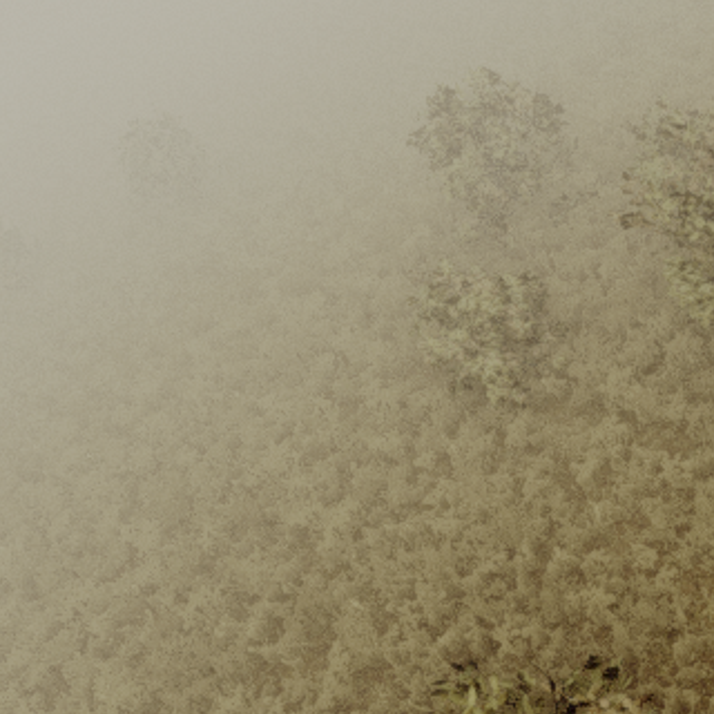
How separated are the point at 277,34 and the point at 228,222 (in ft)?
63.0

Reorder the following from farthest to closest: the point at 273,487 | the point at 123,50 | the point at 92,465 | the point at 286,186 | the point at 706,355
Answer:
the point at 123,50
the point at 286,186
the point at 92,465
the point at 273,487
the point at 706,355

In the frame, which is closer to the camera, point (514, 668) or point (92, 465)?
point (514, 668)

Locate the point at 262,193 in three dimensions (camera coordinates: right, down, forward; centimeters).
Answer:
(-262, -478, 2077)

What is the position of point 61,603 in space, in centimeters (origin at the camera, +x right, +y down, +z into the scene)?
(-442, 369, 1274)

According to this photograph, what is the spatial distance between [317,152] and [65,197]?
43.0ft

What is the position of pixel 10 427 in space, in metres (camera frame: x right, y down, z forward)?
(-7.54, 1.38, 18.00)

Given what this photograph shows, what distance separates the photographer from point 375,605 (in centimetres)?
1006

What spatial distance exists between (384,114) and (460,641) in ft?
52.3

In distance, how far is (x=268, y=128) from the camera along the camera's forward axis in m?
24.8

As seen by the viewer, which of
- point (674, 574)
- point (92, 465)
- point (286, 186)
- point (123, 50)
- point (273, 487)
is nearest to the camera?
point (674, 574)

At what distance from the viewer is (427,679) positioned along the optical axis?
8.58 m

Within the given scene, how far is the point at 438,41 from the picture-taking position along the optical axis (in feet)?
75.8

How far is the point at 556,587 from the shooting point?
8.80 metres

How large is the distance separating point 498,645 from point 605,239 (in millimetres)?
7373

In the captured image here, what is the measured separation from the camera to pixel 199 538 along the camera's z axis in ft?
39.2

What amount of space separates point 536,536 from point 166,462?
7377 millimetres

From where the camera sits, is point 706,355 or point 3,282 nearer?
point 706,355

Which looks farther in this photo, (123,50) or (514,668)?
(123,50)

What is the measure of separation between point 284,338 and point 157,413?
2.72 m
